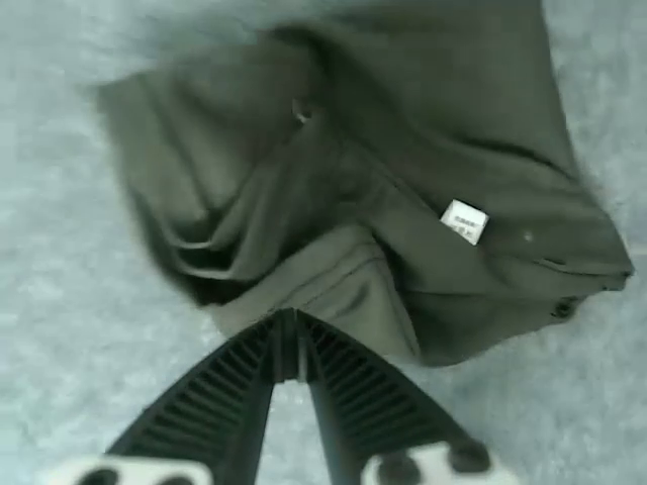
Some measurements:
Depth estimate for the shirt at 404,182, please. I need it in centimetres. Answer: 17.9
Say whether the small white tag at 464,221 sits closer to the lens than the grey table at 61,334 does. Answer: yep
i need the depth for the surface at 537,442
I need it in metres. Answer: 0.230
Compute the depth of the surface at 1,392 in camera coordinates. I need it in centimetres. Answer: 23.0
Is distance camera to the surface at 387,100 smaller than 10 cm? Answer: nope
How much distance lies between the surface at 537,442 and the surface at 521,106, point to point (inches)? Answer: 6.5
